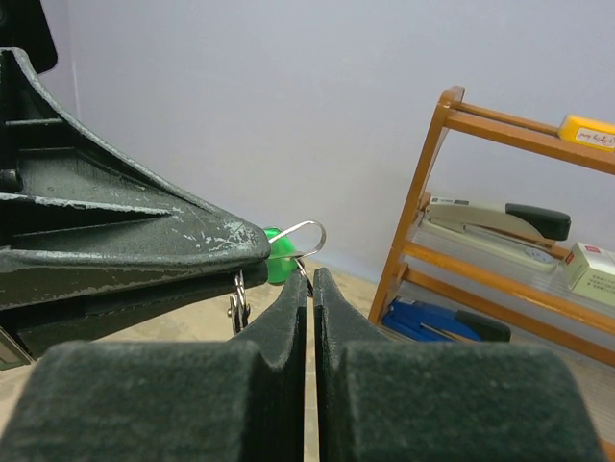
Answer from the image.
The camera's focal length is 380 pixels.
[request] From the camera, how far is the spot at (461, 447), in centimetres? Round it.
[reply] About 3 cm.
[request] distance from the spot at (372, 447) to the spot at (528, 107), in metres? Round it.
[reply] About 0.53 m.
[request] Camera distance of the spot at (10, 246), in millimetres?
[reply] About 104 mm.
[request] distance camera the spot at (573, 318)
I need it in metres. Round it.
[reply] About 0.34 m.
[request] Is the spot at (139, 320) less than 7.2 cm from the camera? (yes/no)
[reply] No.
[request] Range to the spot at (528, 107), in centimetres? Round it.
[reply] About 46 cm.
